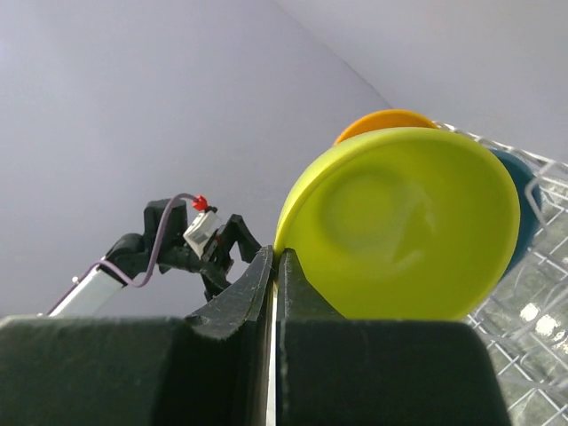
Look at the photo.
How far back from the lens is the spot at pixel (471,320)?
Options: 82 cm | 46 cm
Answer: 46 cm
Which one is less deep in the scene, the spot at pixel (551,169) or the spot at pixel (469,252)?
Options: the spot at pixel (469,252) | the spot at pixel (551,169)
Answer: the spot at pixel (469,252)
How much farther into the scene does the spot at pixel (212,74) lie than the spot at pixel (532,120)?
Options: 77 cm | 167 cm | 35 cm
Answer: 35 cm
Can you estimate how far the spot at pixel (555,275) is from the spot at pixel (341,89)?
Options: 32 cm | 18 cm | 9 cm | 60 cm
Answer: 60 cm
